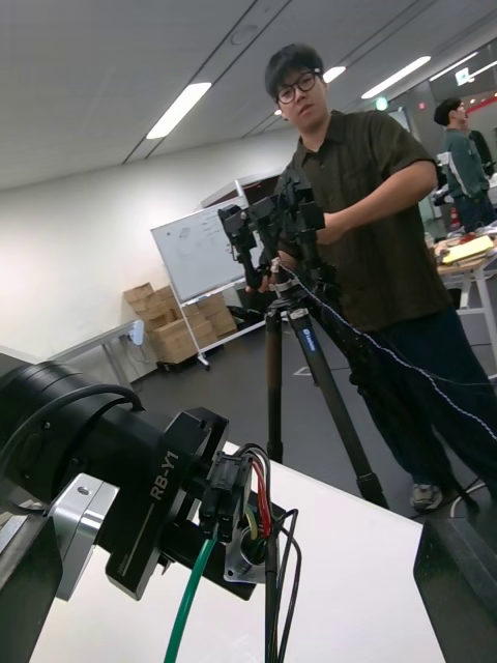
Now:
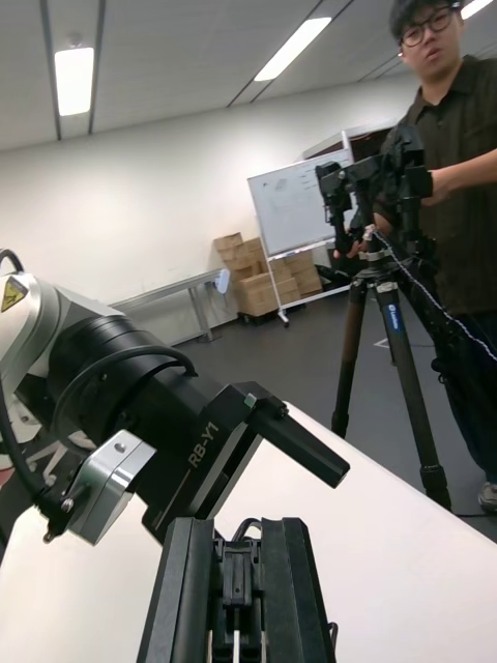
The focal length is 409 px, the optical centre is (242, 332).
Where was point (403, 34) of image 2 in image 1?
[278, 94]
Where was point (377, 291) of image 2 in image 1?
[291, 318]
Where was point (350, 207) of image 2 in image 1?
[255, 245]
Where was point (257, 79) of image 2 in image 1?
[149, 137]
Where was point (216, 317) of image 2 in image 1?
[135, 370]
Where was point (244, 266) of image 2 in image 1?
[158, 315]
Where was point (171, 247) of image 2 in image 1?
[78, 304]
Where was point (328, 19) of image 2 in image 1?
[209, 83]
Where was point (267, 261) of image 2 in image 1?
[180, 307]
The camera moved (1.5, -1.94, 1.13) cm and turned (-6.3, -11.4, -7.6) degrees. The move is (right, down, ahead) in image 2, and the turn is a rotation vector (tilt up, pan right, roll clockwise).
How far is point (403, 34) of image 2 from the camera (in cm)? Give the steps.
Same point in image 1: (278, 94)
Lens distortion: too large to triangulate
Estimated depth ≈ 113.0 cm
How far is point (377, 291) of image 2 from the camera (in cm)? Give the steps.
Same point in image 1: (291, 318)
Lens distortion: small
Without the rotation = (291, 318) rotated by (6.3, 11.4, 7.6) degrees = (382, 284)
Parallax in y = 284 − 291 = -7 px, too small to triangulate
Estimated depth ≈ 97.6 cm
